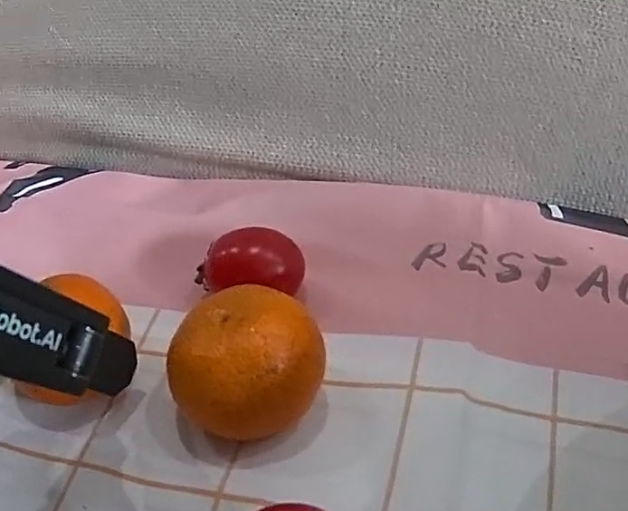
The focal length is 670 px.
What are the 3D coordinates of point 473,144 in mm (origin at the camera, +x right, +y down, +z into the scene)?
(75, -54, 314)

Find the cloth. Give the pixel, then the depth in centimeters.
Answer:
[479, 419], 20.1 centimeters

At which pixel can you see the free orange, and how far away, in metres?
(245, 361), 0.185 metres

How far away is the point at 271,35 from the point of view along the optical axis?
31.9cm

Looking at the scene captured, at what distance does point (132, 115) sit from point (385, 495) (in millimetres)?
254

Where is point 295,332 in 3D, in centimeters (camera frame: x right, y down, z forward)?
(-0.5, 2.2, 19.1)

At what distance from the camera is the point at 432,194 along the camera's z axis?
0.304 metres

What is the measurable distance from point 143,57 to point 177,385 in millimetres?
212

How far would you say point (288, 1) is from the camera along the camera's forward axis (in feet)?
1.020

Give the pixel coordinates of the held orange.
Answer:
(93,297)

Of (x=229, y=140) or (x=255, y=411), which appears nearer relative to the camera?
(x=255, y=411)

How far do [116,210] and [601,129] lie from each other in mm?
224

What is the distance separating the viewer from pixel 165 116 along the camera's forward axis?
1.148 feet

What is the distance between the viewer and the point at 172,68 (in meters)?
0.338

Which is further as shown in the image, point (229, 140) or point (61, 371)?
point (229, 140)

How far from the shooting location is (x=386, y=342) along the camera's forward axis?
0.227 meters

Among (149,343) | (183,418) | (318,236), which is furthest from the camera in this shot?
(318,236)

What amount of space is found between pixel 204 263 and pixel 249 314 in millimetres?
57

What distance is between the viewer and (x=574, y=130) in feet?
0.976

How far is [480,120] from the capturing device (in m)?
0.308

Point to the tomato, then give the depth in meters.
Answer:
(254, 260), 0.236 meters
